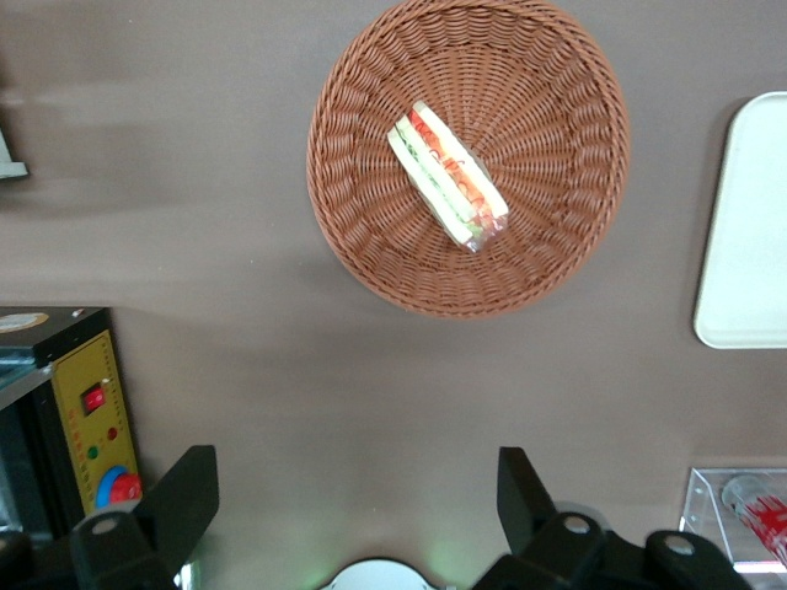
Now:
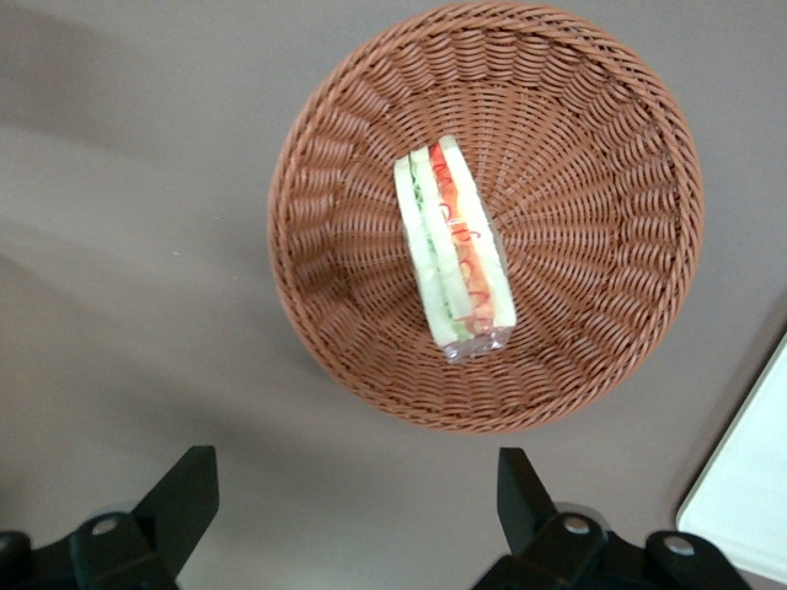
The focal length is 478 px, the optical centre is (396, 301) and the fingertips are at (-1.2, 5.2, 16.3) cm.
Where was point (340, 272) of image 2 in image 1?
[375, 230]
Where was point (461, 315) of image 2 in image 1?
[469, 218]
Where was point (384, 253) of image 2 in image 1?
[402, 204]
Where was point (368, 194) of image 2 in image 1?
[375, 166]
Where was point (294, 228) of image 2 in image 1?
[333, 208]
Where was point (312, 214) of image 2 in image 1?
[342, 194]
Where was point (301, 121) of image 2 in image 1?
[313, 129]
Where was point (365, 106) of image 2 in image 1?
[352, 103]
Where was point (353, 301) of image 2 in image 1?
[392, 248]
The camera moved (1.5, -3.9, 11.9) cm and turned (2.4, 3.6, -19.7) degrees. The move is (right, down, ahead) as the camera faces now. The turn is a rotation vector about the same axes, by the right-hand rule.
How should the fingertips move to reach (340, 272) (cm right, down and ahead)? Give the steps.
In image 1: (375, 230)
Lens distortion: small
Without the rotation = (375, 230) rotated by (-2.4, -3.6, 19.7) degrees = (367, 242)
Shift in y = 242 - 272 = -30 px
Pixels from centre = 242 - 301 = -59 px
Depth = (focal length * move down - pixels from centre * move ahead) / shift = (478 * (-3.9) - (-59) * 11.9) / (-30) = (-1864.2 - (-702.1)) / (-30) = -1162.1 / (-30) = 38.7 cm
Right of the camera = (x - centre x) * depth / focal length = (340 - 396) * 38.7 / 478 = -4.5 cm
Down from the camera = (y - centre y) * depth / focal length = (272 - 301) * 38.7 / 478 = -2.3 cm
Offset = (right, down, depth) - fingertips = (-4.5, -2.3, 38.7) - (-1.2, 5.2, 16.3) = (-3.3, -7.5, 22.4) cm
Between the fingers? no
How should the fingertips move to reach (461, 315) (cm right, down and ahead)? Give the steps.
In image 1: (469, 218)
Lens distortion: small
Without the rotation = (469, 218) rotated by (-2.4, -3.6, 19.7) degrees = (459, 263)
Shift in y = 263 - 315 = -52 px
Pixels from centre = 263 - 301 = -38 px
Depth = (focal length * move down - pixels from centre * move ahead) / shift = (478 * (-3.9) - (-38) * 11.9) / (-52) = (-1864.2 - (-452.2)) / (-52) = -1412 / (-52) = 27.2 cm
Right of the camera = (x - centre x) * depth / focal length = (461 - 396) * 27.2 / 478 = 3.7 cm
Down from the camera = (y - centre y) * depth / focal length = (315 - 301) * 27.2 / 478 = 0.8 cm
Offset = (right, down, depth) - fingertips = (3.7, 0.8, 27.2) - (-1.2, 5.2, 16.3) = (4.9, -4.4, 10.9) cm
Between the fingers? no
